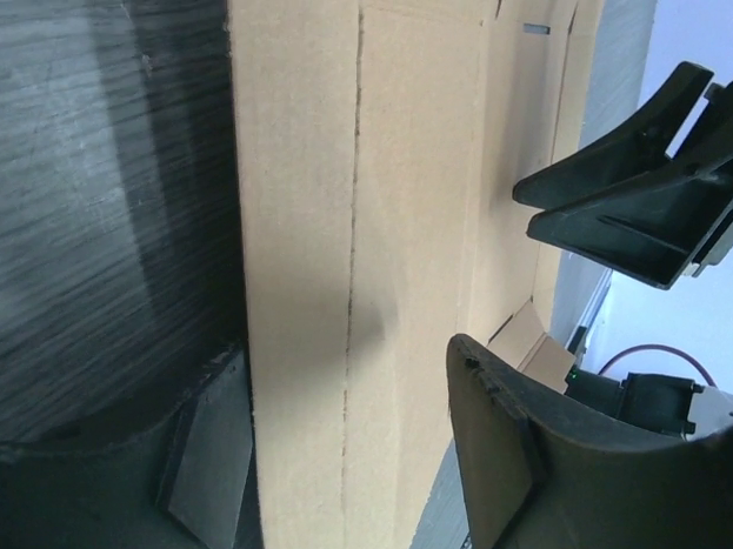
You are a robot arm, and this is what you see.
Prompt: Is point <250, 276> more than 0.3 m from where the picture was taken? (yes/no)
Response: No

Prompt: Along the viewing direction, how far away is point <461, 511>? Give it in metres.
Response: 0.399 m

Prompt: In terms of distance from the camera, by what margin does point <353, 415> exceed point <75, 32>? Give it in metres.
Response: 0.102 m

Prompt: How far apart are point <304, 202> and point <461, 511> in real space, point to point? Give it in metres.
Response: 0.344 m

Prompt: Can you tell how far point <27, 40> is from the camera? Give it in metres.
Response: 0.086 m

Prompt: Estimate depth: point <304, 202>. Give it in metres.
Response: 0.141 m

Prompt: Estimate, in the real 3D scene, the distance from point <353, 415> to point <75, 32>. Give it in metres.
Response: 0.150 m

